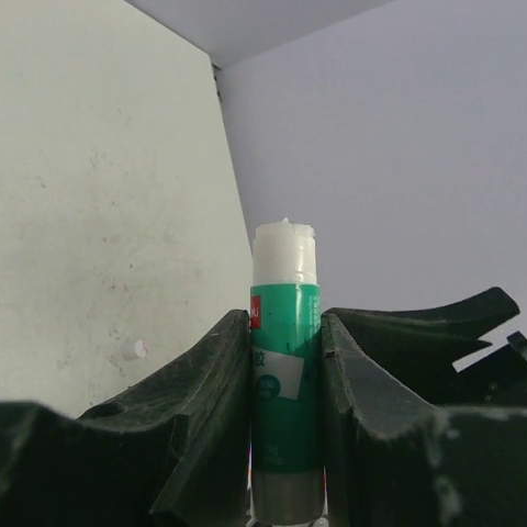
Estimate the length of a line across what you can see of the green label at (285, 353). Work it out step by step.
Physical size ≈ 4.7 cm
Edge pixels: (284, 284), (287, 472)
Size in pixels = √((287 − 284)² + (472 − 284)²) = 188 px
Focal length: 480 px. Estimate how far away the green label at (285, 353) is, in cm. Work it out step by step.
Depth = focal length × physical size ÷ size in pixels = 480 × 4.7 ÷ 188 = 12.0 cm
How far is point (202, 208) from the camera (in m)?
0.723
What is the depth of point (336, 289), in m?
0.856
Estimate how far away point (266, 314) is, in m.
0.125
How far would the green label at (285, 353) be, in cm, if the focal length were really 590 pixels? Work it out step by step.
Depth = focal length × physical size ÷ size in pixels = 590 × 4.7 ÷ 188 = 14.8 cm
